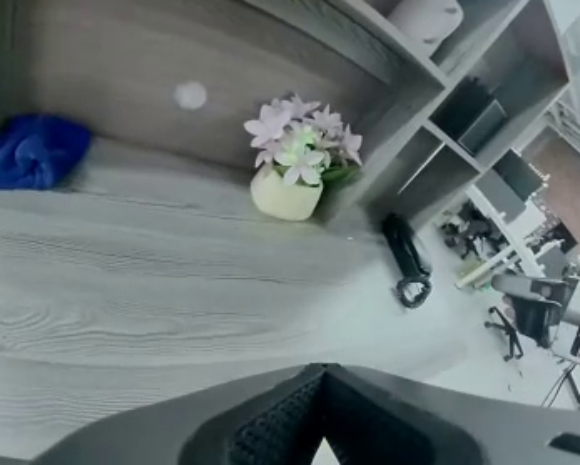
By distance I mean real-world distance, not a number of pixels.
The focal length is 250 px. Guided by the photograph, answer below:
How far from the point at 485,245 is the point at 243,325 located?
3.390 meters

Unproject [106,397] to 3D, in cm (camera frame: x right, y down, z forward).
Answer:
(-17.4, 14.9, 18.4)

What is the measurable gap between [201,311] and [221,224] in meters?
0.146

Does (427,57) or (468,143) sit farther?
(468,143)

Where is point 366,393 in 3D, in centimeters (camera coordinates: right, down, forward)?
(2.5, 5.6, 7.5)

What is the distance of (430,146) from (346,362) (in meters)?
0.540

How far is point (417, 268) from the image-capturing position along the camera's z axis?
0.501m

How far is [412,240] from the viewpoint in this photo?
1.807 feet

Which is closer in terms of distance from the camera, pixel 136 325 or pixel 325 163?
pixel 136 325

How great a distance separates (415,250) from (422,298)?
116 mm

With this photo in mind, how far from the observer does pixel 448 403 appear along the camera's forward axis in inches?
2.47

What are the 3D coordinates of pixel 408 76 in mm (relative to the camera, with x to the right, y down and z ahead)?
(195, -270, 361)

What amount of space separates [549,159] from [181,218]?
535.4cm

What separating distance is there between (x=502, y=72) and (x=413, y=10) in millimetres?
342

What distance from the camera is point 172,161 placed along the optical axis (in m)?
0.427

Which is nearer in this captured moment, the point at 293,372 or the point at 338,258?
the point at 293,372

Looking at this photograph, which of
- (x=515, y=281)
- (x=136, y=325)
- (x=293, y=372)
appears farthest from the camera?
(x=515, y=281)

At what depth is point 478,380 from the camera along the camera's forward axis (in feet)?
4.522

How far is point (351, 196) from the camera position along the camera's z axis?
1.487ft

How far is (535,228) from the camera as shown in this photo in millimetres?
1626

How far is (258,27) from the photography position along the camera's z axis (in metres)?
0.319

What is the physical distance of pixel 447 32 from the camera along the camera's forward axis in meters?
0.249

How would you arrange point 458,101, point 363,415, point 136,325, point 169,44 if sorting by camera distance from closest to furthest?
point 363,415, point 136,325, point 169,44, point 458,101
